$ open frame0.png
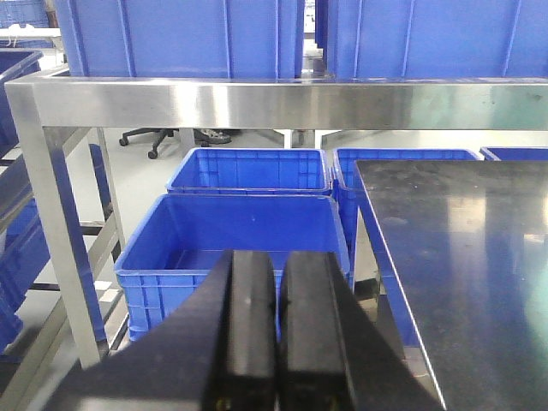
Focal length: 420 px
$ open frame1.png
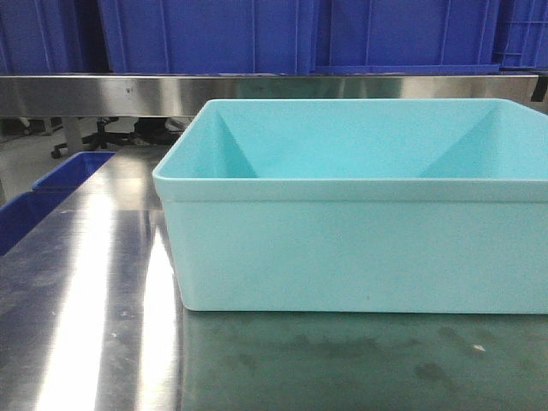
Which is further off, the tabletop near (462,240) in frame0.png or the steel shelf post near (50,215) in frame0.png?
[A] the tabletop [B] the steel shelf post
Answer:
[B] the steel shelf post
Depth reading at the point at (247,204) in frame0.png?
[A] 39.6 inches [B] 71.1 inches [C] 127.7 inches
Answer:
[A] 39.6 inches
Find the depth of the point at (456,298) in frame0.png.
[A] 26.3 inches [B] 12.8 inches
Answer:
[B] 12.8 inches
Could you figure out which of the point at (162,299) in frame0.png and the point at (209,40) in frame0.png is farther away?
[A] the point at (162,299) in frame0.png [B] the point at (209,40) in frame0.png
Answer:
[A] the point at (162,299) in frame0.png
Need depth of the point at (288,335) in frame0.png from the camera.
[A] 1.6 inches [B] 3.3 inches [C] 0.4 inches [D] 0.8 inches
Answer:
[B] 3.3 inches
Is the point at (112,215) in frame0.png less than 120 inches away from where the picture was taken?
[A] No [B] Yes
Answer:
[B] Yes
